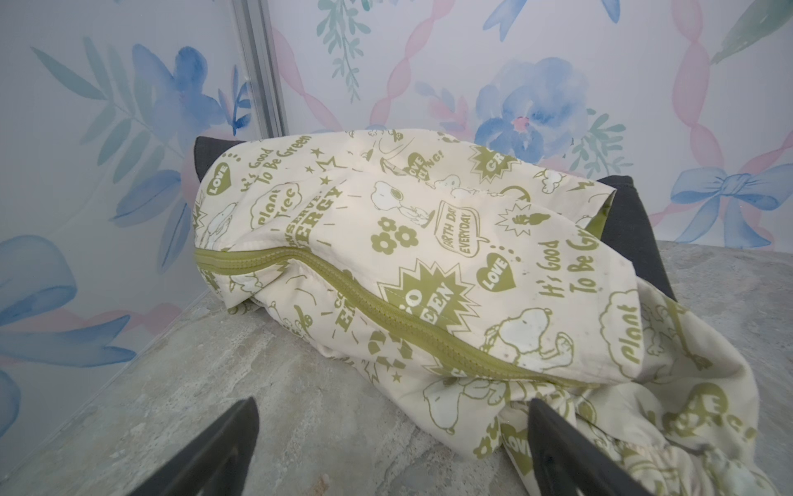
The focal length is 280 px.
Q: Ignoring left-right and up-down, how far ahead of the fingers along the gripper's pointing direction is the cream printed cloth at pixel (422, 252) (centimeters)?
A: 10.4 centimeters
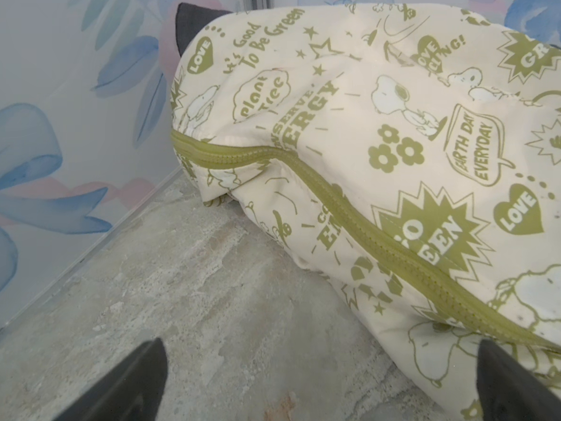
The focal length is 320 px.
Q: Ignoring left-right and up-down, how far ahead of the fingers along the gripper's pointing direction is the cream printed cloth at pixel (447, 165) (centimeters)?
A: 10.3 centimeters
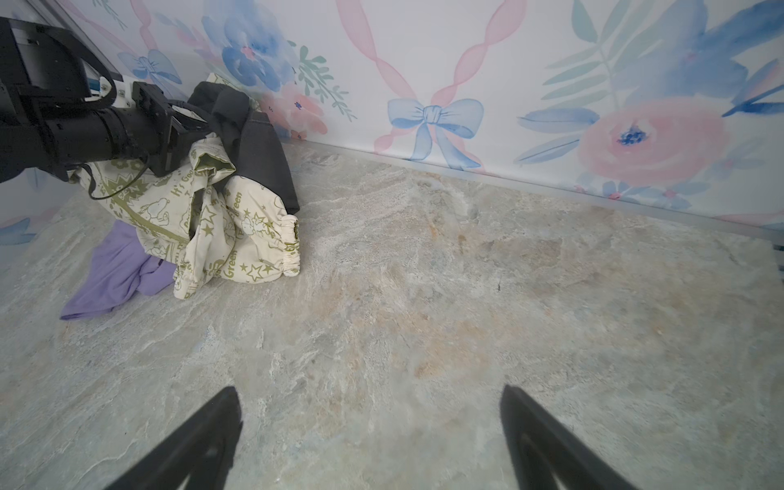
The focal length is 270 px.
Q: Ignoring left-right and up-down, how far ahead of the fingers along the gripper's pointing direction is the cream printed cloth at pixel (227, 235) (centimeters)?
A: 30.2 centimeters
